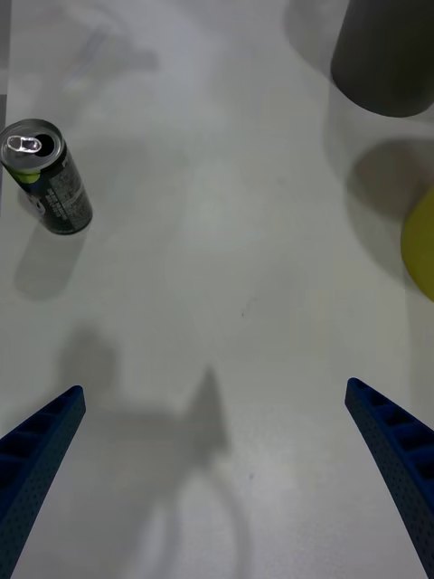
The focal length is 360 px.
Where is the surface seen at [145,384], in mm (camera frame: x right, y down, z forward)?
(-61, 83, 320)

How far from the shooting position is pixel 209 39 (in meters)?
0.49

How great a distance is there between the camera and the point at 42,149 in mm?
279

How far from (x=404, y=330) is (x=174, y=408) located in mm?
245

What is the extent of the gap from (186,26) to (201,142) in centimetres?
20.8

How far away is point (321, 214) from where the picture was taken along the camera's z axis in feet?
1.33

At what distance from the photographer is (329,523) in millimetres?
297

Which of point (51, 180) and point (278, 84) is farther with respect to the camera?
point (278, 84)

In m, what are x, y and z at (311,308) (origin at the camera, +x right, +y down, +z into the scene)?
(0.100, 0.016, 0.364)

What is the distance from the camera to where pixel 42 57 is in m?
0.44

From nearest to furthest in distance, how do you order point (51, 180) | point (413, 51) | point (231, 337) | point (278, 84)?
point (51, 180)
point (231, 337)
point (413, 51)
point (278, 84)

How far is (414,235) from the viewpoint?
372 mm

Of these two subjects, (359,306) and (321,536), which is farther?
(359,306)

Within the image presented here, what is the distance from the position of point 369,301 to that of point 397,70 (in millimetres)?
280

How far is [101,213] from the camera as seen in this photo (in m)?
0.38

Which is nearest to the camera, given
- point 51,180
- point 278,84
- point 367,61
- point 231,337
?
point 51,180

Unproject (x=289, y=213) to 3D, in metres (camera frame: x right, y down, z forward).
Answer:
(0.086, -0.088, 0.402)

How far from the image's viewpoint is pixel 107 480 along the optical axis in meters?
0.29

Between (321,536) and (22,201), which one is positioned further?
(22,201)

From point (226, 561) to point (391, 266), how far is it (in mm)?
326

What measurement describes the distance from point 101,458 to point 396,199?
0.42 metres

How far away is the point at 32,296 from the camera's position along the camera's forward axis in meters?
0.33

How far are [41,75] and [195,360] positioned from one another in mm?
398
